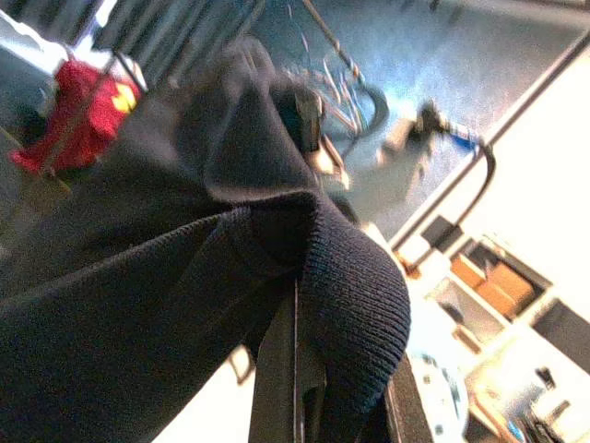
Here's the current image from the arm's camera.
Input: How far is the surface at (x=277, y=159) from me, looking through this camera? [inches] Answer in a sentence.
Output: The surface at (x=277, y=159) sits 4.5 inches from the camera.
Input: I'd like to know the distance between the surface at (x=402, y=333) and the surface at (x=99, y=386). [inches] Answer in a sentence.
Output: The distance from the surface at (x=402, y=333) to the surface at (x=99, y=386) is 3.0 inches.
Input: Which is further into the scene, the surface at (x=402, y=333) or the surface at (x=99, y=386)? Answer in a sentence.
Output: When the surface at (x=402, y=333) and the surface at (x=99, y=386) are compared by camera distance, the farther is the surface at (x=99, y=386).
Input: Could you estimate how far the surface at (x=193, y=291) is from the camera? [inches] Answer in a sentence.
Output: In camera coordinates, the surface at (x=193, y=291) has a depth of 3.7 inches.
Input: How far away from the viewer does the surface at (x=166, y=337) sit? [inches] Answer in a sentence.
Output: In camera coordinates, the surface at (x=166, y=337) has a depth of 3.8 inches.
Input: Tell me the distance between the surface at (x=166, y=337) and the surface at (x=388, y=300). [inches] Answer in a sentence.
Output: Between the surface at (x=166, y=337) and the surface at (x=388, y=300), the distance is 2.4 inches.
